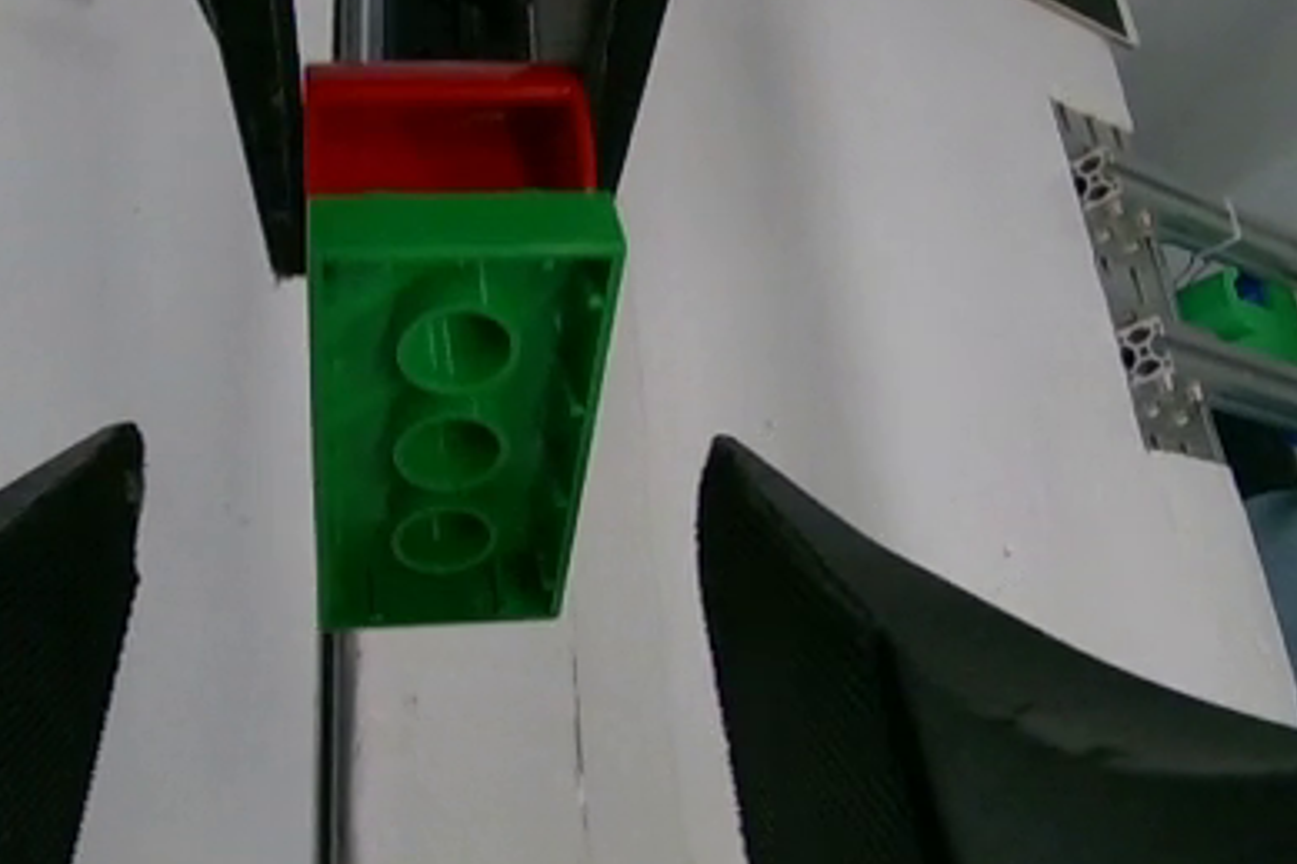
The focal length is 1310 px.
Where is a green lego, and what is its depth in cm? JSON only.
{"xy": [458, 308], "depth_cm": 13.0}
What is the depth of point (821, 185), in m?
0.690
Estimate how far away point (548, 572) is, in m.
0.163
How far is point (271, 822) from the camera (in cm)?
39.6
